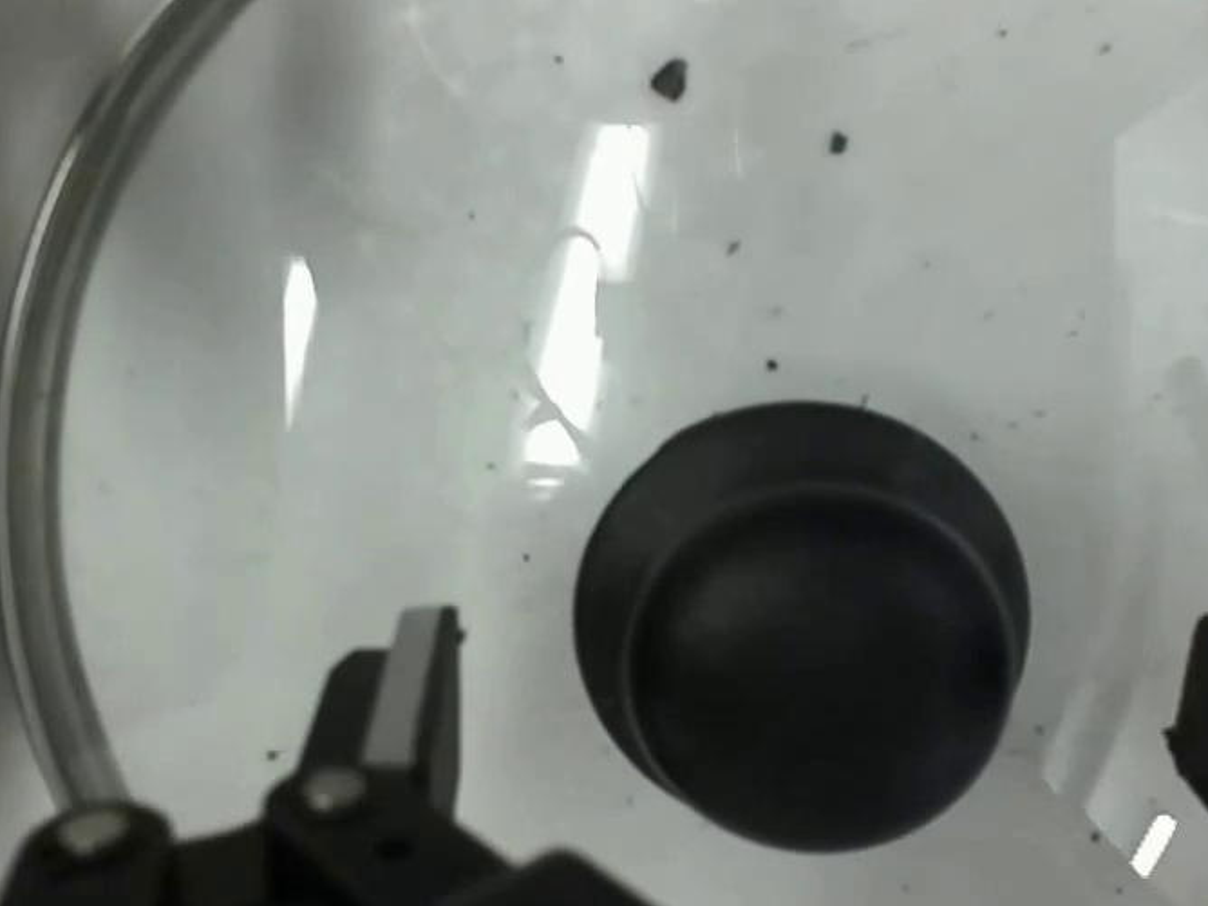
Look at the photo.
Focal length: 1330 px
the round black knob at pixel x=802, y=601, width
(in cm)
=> 6.6 cm.
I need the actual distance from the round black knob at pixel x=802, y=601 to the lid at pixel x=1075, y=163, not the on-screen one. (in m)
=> 0.079 m.
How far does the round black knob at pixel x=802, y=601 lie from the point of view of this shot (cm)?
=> 17.6 cm.
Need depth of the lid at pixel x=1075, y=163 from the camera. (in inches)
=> 7.7 in.
